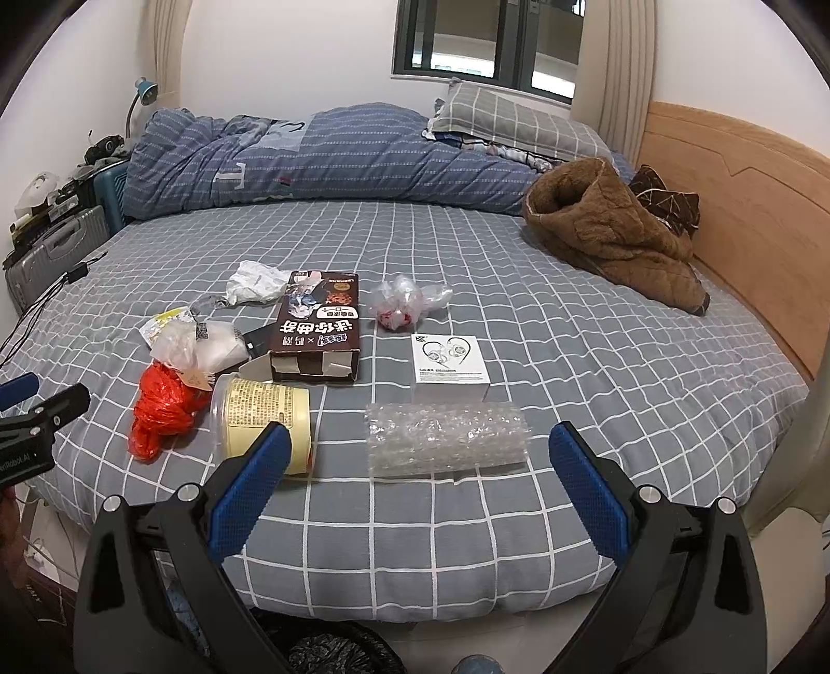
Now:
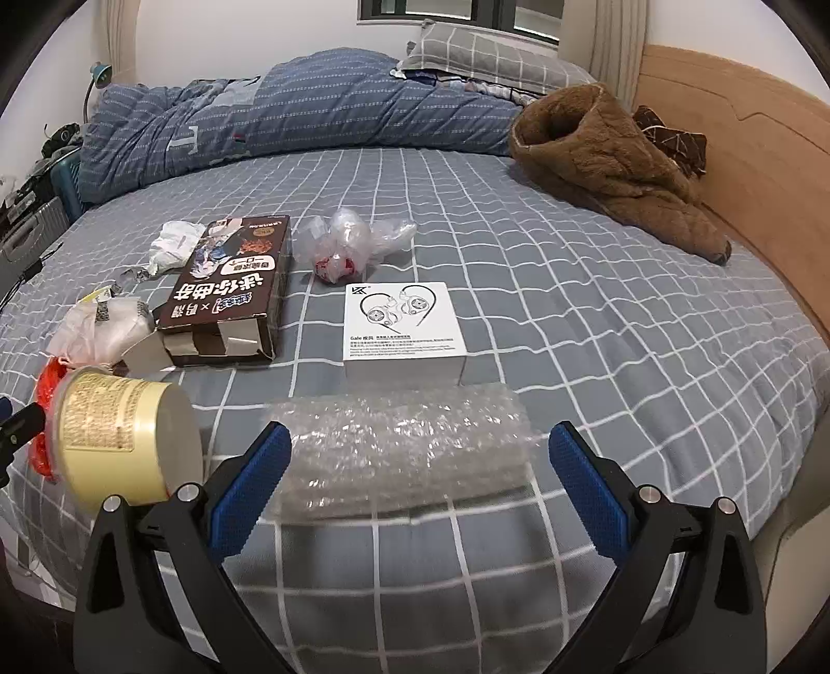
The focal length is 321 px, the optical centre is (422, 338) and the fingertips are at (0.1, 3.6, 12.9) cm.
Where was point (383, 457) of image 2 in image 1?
[443, 437]
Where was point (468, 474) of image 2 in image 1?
[490, 450]
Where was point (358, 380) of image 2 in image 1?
[422, 395]
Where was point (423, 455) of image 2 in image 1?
[466, 436]
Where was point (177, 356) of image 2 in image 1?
[278, 373]
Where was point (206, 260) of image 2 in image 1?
[301, 304]
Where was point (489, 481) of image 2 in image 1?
[502, 456]
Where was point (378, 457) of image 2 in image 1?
[440, 437]
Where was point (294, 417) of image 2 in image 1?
[385, 415]
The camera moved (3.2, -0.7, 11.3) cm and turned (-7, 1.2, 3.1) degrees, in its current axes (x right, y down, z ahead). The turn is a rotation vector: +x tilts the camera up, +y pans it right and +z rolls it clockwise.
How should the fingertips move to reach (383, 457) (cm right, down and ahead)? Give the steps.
In image 1: (443, 437)
Lens distortion: small
With the camera's turn undone = (443, 437) rotated by (7, -1.2, -3.1) degrees = (440, 394)
Disparity in y = 394 - 457 = -63 px
Pixels from centre = 394 - 338 = 56 px
Depth = (focal length · move down - pixels from centre · move ahead) / disparity = (321 · (-0.7) - 56 · 11.3) / (-63) = (-224.7 - 632.8) / (-63) = -857.5 / (-63) = 13.6 cm
Right of the camera ≈ -1.8 cm
Down from the camera ≈ 5.3 cm
Offset = (right, down, depth) - fingertips = (-1.8, 5.3, 13.6) - (0.1, 3.6, 12.9) = (-1.9, 1.7, 0.7) cm
If I closed now, would that point be between the fingertips? maybe
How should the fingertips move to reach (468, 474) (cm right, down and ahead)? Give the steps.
In image 1: (490, 450)
Lens distortion: small
With the camera's turn undone = (490, 450) rotated by (7, -1.2, -3.1) degrees = (486, 404)
Disparity in y = 404 - 474 = -70 px
Pixels from centre = 404 - 338 = 66 px
Depth = (focal length · move down - pixels from centre · move ahead) / disparity = (321 · (-0.7) - 66 · 11.3) / (-70) = (-224.7 - 745.8) / (-70) = -970.5 / (-70) = 13.9 cm
Right of the camera ≈ 2.2 cm
Down from the camera ≈ 6.3 cm
Offset = (right, down, depth) - fingertips = (2.2, 6.3, 13.9) - (0.1, 3.6, 12.9) = (2.1, 2.7, 1.0) cm
If I closed now, would that point be between the fingertips? no
